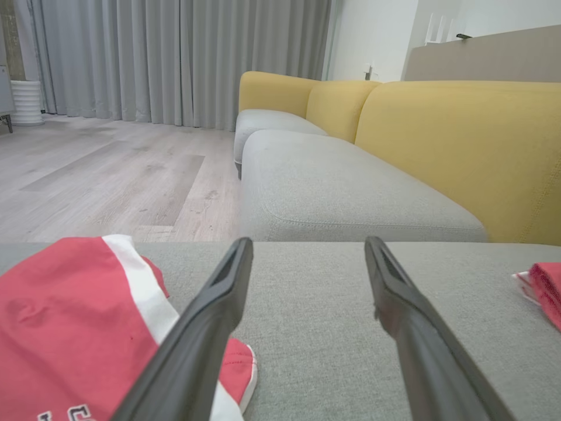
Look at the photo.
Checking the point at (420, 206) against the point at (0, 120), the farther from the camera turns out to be the point at (0, 120).
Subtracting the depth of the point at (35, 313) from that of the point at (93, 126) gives 2.62 metres.
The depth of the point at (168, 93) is 3.24 metres.
